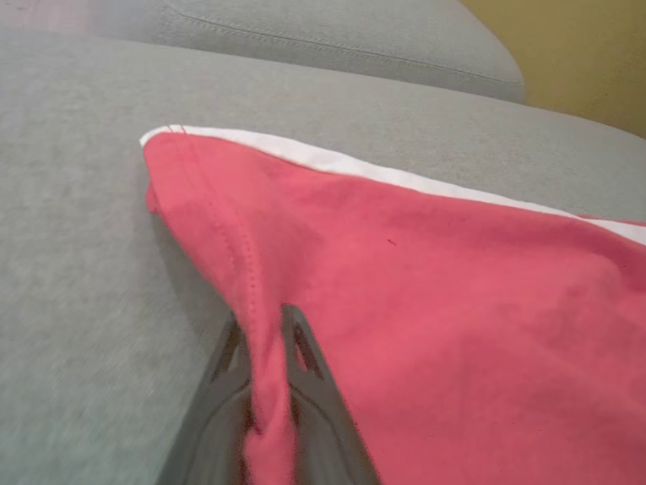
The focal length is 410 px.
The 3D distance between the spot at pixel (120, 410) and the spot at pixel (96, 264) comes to 5.0 centimeters.
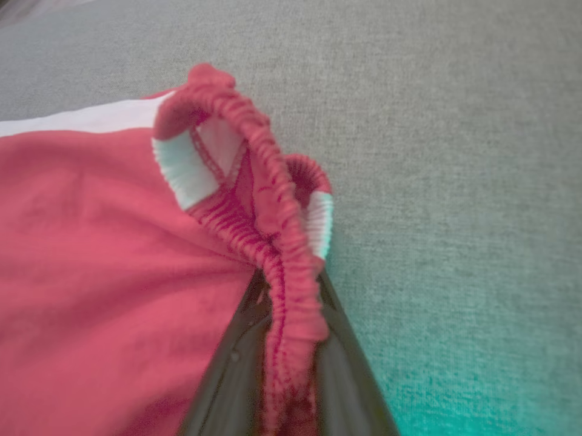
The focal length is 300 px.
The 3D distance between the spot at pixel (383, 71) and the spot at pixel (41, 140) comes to 15.2 centimeters.
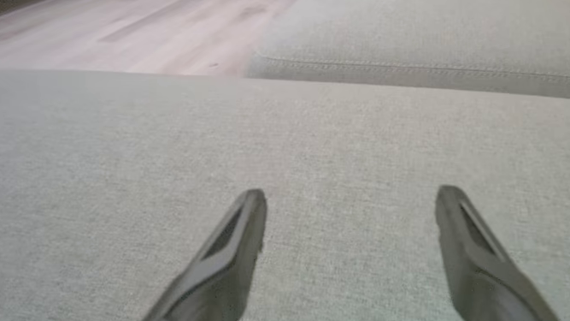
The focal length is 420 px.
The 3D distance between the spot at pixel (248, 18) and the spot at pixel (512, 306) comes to 198.6 centimeters.
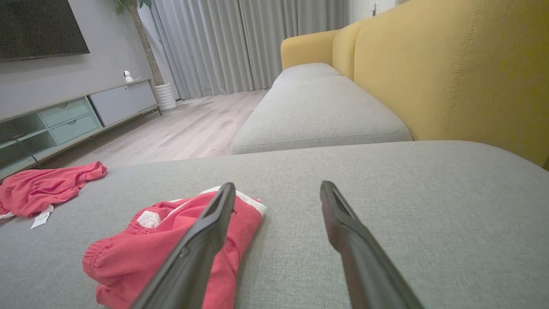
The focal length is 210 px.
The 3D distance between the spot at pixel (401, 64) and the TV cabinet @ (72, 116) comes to 248.9 centimeters.
